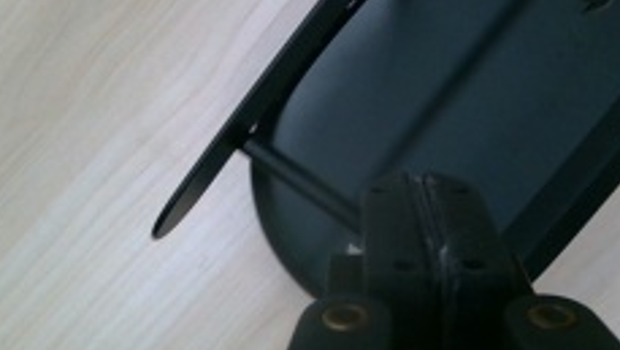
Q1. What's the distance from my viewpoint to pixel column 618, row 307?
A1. 289 mm

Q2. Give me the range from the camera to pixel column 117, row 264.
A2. 305 mm

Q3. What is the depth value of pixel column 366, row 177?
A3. 293 mm

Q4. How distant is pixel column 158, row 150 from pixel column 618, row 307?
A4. 248 mm

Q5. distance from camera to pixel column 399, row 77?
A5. 289 mm

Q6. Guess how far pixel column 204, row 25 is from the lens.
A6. 296 mm

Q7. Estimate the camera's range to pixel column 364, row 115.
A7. 291 mm

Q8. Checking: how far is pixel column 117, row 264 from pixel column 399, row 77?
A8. 170 mm

